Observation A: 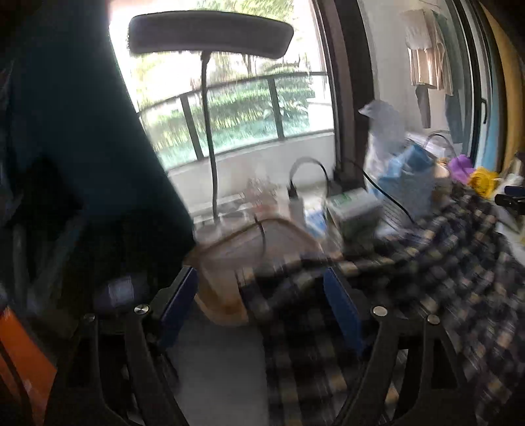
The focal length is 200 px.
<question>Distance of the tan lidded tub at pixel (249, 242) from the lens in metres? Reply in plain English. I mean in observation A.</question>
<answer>0.269 m from the camera.</answer>
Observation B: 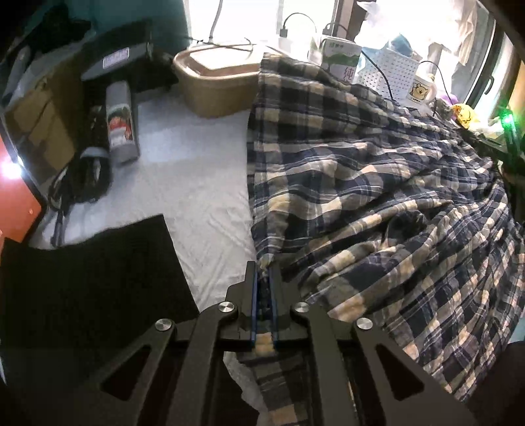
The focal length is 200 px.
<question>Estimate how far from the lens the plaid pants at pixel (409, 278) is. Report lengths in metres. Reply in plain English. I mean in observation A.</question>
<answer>That's 0.209 m.</answer>
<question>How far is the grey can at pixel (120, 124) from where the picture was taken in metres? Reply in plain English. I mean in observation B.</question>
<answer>0.141 m, roughly.</answer>
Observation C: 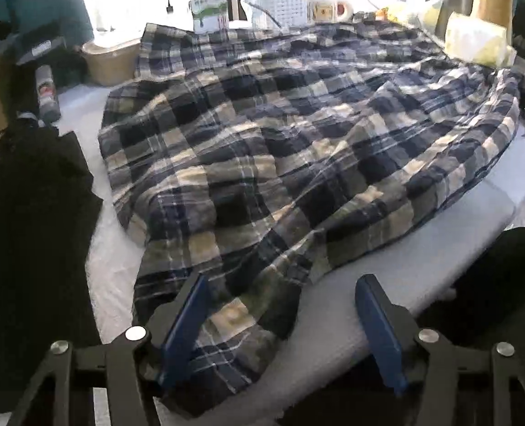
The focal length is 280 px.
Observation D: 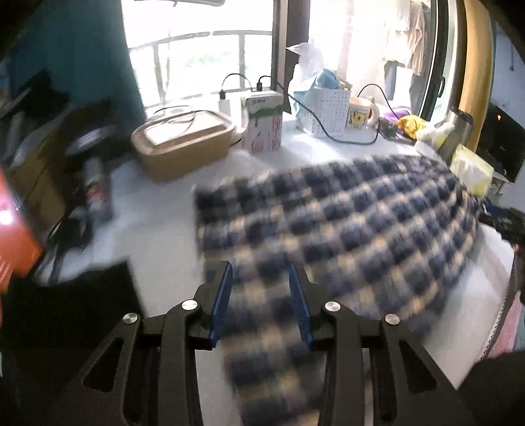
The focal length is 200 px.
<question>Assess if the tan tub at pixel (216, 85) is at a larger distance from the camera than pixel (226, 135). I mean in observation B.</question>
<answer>no</answer>
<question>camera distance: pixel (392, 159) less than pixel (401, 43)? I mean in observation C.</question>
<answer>yes</answer>
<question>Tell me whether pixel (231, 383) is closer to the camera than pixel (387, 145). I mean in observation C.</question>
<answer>yes</answer>
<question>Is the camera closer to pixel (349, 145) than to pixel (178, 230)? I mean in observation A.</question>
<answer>no</answer>
